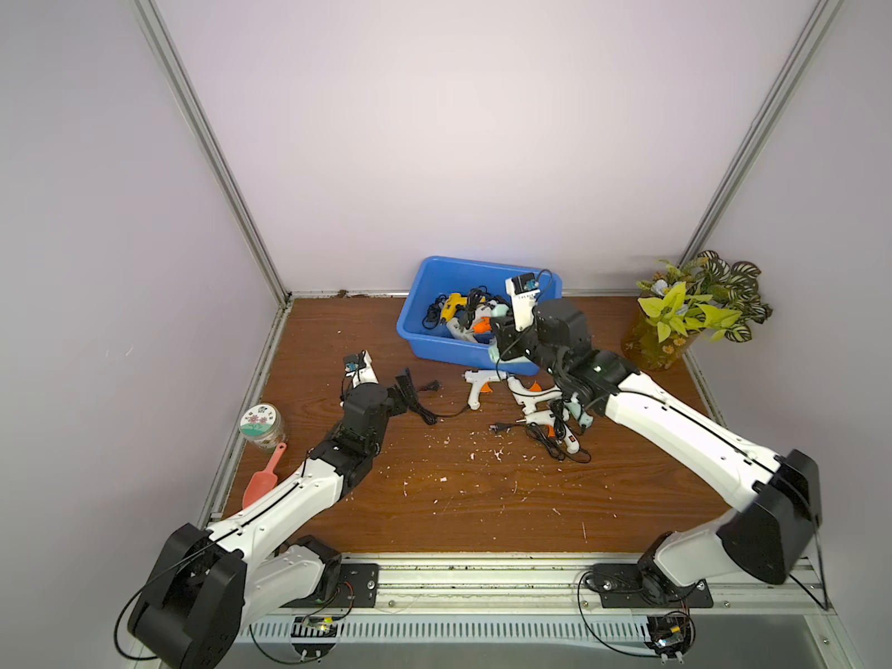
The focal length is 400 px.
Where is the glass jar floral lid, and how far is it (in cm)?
(262, 424), 88.1 cm
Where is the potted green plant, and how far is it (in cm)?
(679, 305), 88.4 cm
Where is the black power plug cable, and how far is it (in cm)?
(405, 389), 77.0 cm
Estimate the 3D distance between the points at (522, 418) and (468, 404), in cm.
13.4
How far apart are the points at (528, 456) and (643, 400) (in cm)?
45.8
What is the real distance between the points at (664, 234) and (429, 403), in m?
0.78
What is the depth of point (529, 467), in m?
0.90
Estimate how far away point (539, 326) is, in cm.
58.9
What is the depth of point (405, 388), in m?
0.77
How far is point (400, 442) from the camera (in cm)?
94.0
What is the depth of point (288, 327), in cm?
119.0
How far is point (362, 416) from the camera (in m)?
0.61
